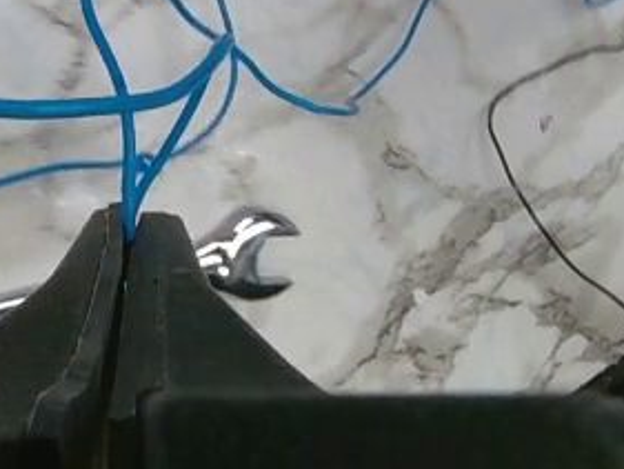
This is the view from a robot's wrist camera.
**From this vantage point, how far off is the spot at pixel column 458, row 192, in cm? Round it. Digits only.**
33

**Of the two, the spot at pixel column 354, row 50 and the spot at pixel column 560, row 70, which one is farther back?**
spot at pixel column 560, row 70

**The spot at pixel column 25, row 123 or the spot at pixel column 227, row 287, which one's closer?**
spot at pixel column 25, row 123

